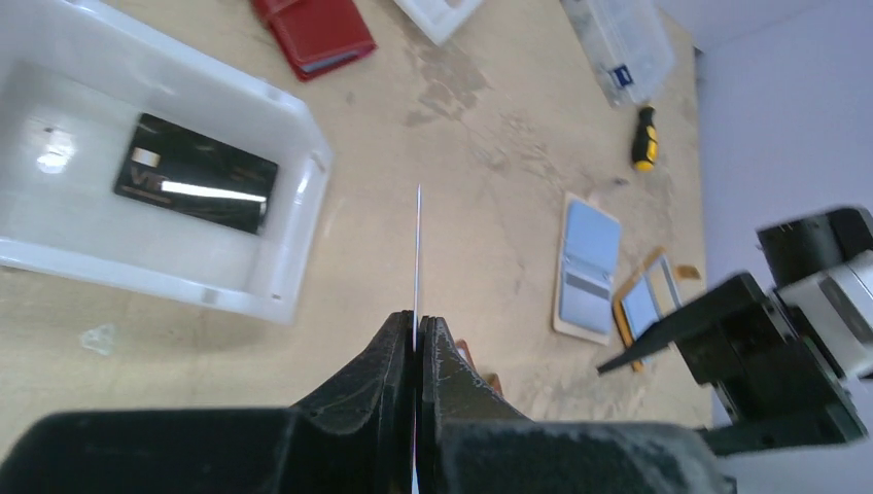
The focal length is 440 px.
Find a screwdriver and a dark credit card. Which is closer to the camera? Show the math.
Screwdriver: at (643, 149), depth ≈ 58.6 cm
Dark credit card: at (186, 174), depth ≈ 27.3 cm
Compare the depths: 27.3 < 58.6
Closer: dark credit card
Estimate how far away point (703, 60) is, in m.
0.818
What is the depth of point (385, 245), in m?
0.359
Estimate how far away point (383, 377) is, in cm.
8.9
